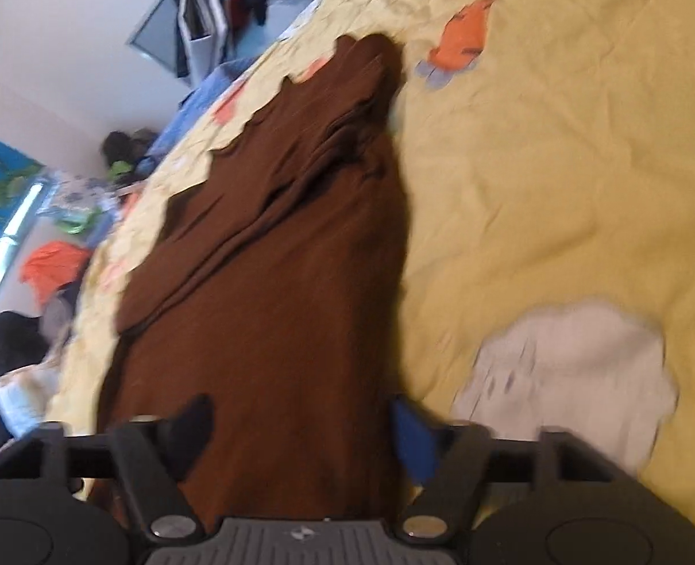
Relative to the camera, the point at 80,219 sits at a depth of 233.6cm.
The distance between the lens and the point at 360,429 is 13.5cm.
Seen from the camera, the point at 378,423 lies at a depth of 13.7cm.
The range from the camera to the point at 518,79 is 18.6cm.
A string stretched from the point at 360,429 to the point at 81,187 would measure 293.7cm.
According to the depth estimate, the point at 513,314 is 13.8cm from the camera.
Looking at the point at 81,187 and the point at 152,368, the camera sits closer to the point at 152,368.
